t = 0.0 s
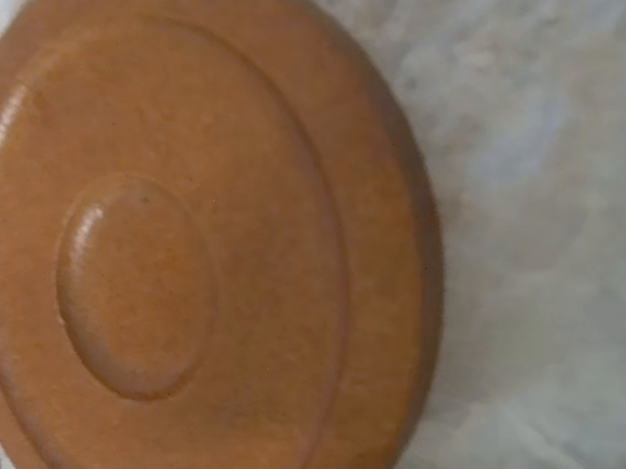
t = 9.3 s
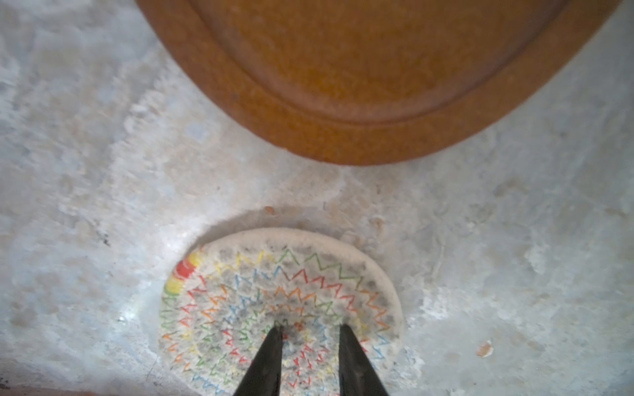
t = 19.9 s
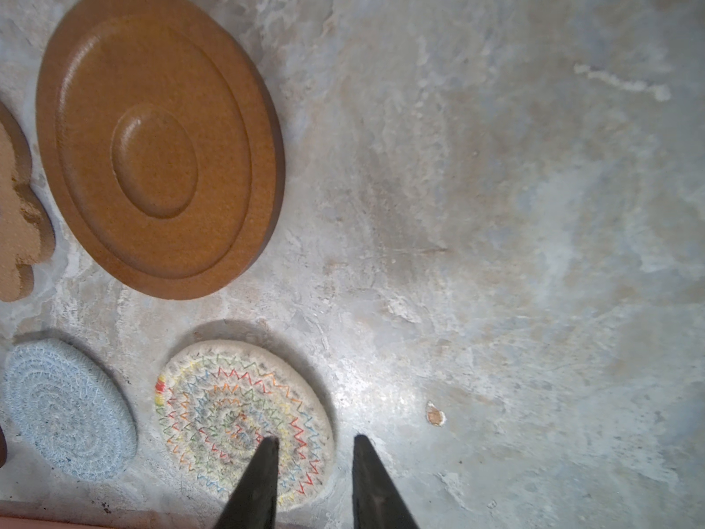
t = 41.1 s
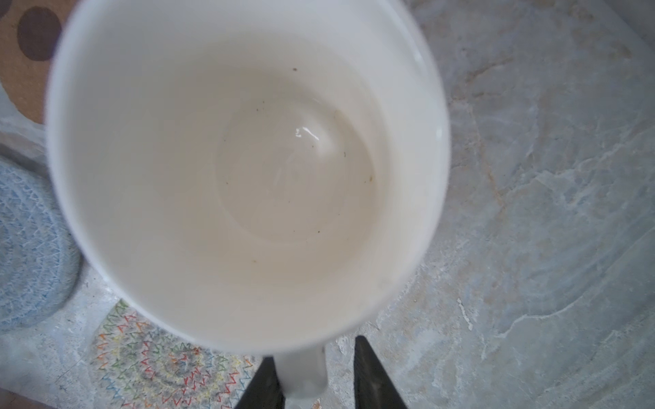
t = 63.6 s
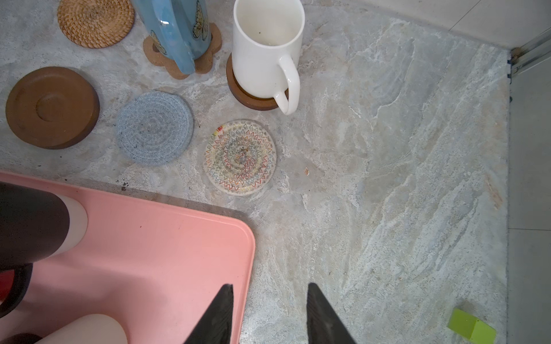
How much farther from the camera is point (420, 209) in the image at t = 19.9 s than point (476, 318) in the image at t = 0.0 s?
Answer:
2.2 cm
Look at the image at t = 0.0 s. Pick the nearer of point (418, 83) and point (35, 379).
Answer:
Point (418, 83)
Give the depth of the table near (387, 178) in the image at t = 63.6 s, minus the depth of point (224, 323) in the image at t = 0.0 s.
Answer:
20.0 cm
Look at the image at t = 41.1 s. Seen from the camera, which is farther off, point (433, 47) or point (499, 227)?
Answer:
Point (499, 227)
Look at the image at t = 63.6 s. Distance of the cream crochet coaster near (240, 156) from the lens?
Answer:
Approximately 28.4 cm
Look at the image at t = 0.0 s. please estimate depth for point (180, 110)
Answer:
Approximately 10.5 cm
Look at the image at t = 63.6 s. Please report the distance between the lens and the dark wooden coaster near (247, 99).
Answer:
Approximately 29.3 cm
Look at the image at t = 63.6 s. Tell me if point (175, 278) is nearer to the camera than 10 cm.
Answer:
No
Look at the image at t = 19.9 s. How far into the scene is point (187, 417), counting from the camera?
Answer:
Approximately 15.1 cm
